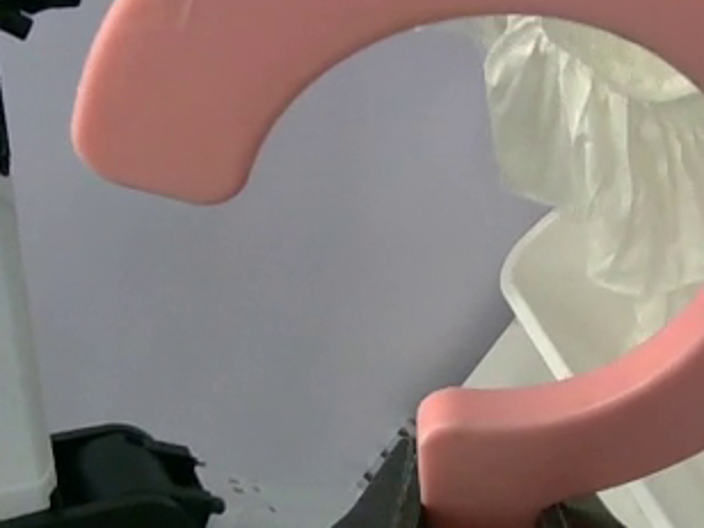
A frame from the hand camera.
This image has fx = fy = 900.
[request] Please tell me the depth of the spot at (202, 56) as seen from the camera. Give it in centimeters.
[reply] 8.0cm.
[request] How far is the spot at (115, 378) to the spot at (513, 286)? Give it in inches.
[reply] 14.3in.
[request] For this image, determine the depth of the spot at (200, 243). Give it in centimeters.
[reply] 81.3cm.
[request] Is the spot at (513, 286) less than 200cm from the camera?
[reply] Yes.
